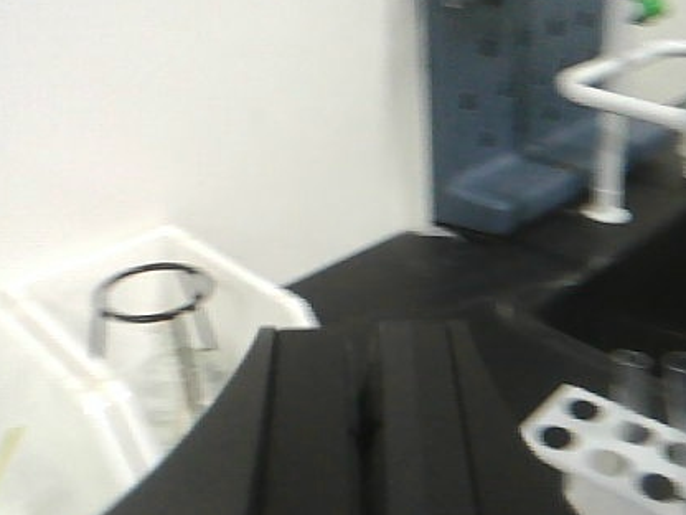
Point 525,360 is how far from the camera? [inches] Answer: The depth is 28.8 in.
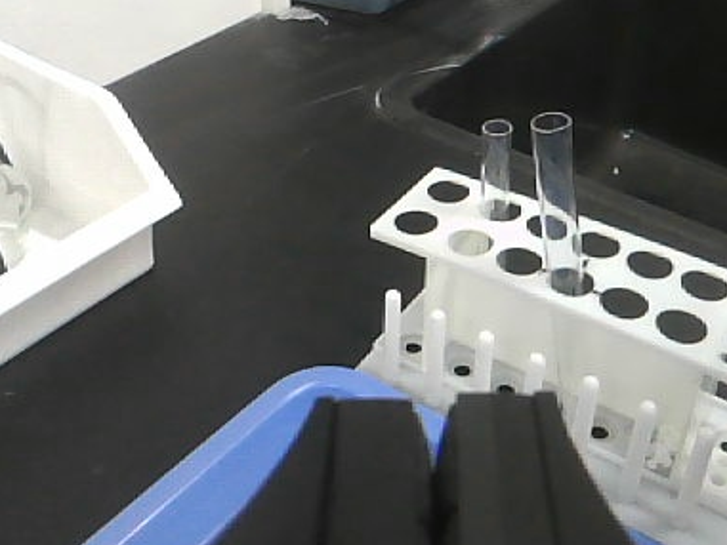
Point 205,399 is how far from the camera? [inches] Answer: The depth is 20.9 in.
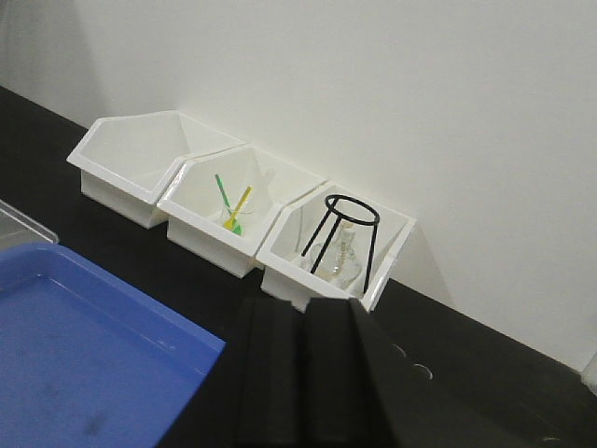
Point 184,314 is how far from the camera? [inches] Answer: The depth is 20.8 in.
